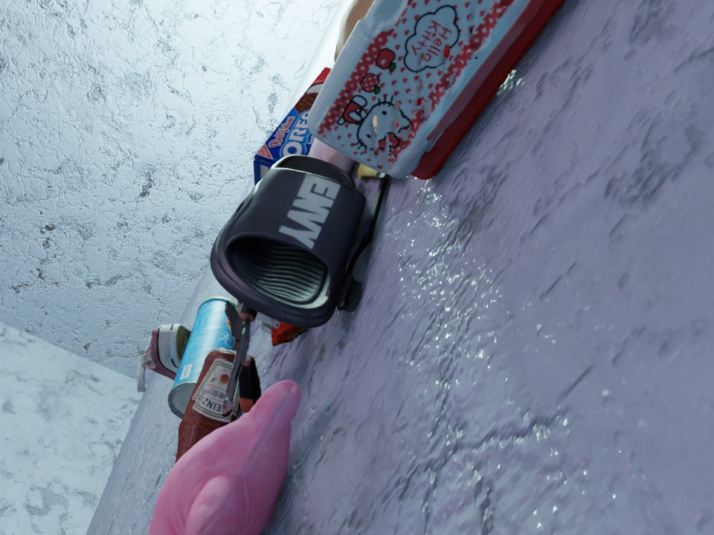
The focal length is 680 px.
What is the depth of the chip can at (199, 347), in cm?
98.0
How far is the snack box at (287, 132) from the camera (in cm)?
85.6
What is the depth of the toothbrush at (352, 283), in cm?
55.4
